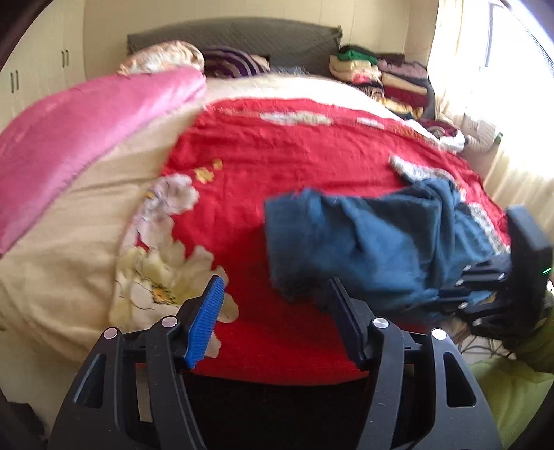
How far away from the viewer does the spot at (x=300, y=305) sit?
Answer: 193 mm.
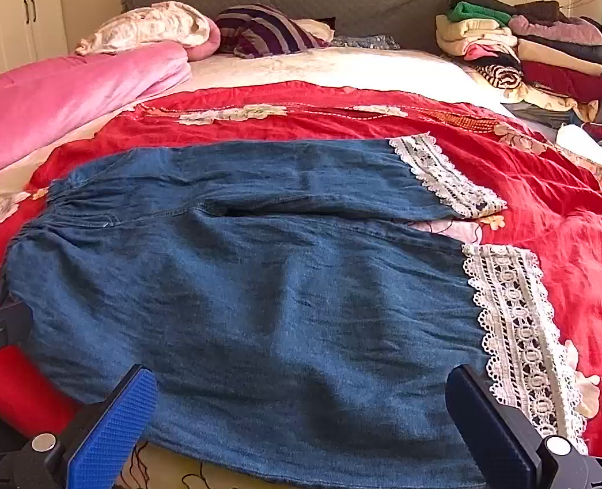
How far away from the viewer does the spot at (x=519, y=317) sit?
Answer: 220 mm.
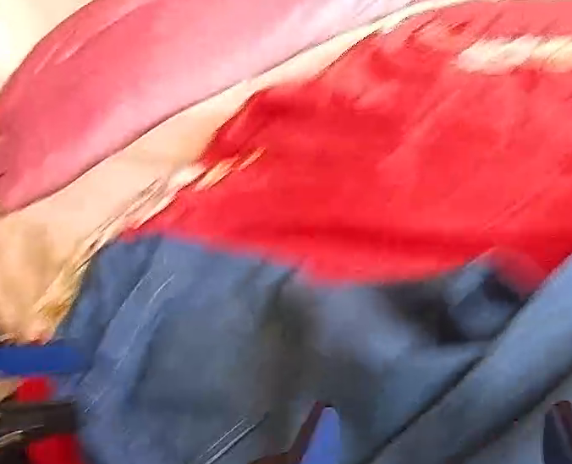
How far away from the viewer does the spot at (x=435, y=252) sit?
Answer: 286 mm.
